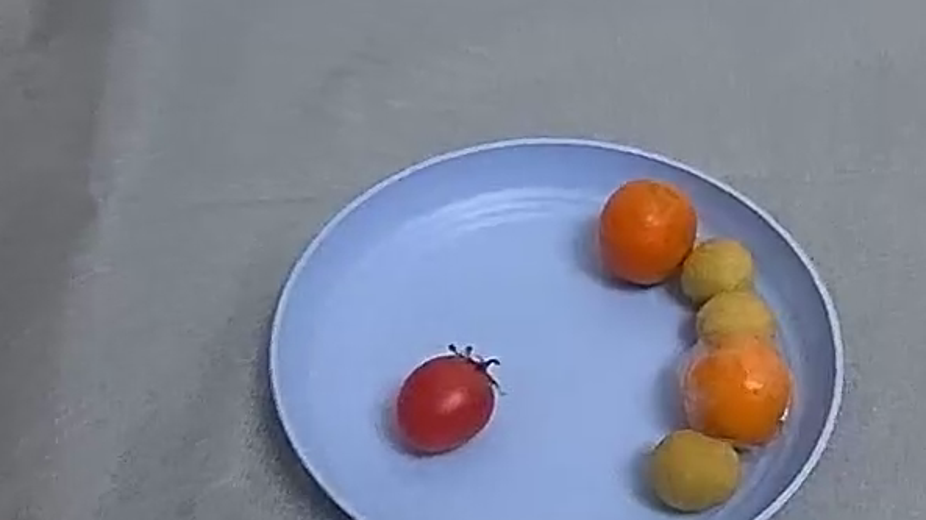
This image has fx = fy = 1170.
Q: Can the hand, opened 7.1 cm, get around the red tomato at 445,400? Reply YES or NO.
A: YES
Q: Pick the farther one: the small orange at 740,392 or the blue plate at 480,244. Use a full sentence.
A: Checking the small orange at 740,392 against the blue plate at 480,244, the farther from the camera turns out to be the blue plate.
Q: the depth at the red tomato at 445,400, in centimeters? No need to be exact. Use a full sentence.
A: From the viewpoint of this photo, the red tomato at 445,400 is 38 cm away.
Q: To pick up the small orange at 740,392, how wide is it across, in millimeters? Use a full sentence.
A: Side to side, the width of the small orange at 740,392 is about 36 mm.
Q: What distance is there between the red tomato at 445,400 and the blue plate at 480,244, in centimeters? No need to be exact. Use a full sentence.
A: The red tomato at 445,400 and the blue plate at 480,244 sit about 9 cm from each other.
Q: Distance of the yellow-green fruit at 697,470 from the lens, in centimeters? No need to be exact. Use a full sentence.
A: The distance between the lens and the yellow-green fruit at 697,470 is 36 cm.
